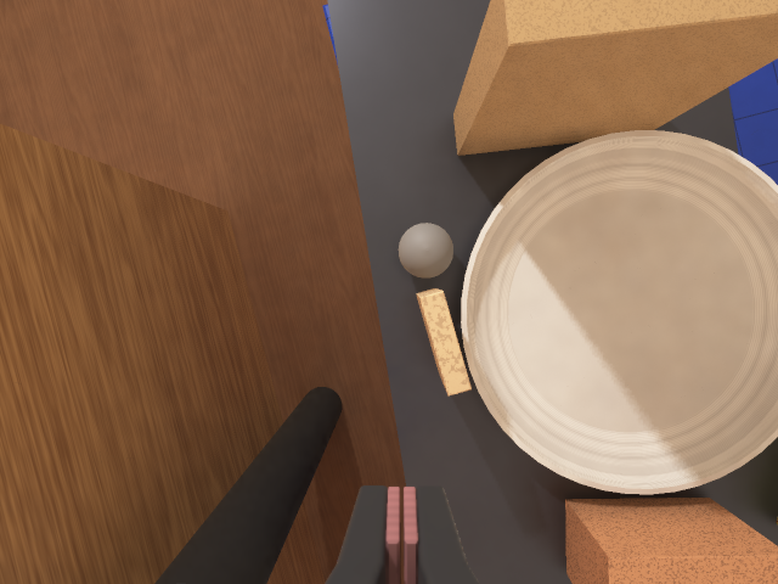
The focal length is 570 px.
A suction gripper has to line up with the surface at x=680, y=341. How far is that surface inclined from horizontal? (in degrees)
0°.
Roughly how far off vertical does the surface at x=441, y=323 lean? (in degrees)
90°.
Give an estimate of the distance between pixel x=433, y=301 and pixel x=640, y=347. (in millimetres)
198 mm.
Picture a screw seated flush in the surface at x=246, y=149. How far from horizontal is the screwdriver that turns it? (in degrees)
90°.
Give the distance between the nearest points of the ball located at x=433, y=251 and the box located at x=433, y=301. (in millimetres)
9 mm.
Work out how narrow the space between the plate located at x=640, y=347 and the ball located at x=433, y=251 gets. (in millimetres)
13 mm.
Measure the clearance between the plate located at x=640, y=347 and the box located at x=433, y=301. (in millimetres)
7 mm.
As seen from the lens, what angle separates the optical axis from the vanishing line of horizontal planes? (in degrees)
88°.
